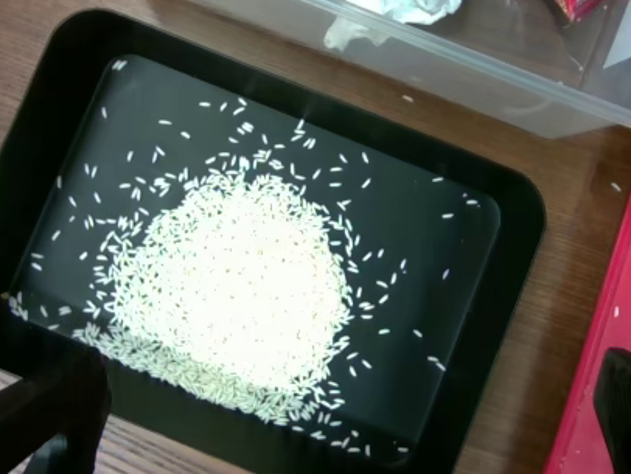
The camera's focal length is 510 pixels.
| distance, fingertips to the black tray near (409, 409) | 210 mm |
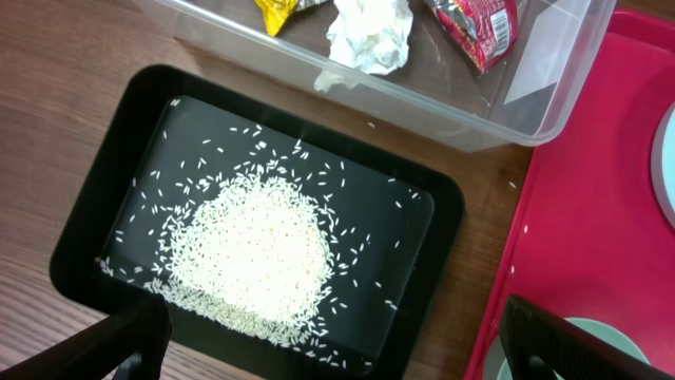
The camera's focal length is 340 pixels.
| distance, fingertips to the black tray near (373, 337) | 210 mm |
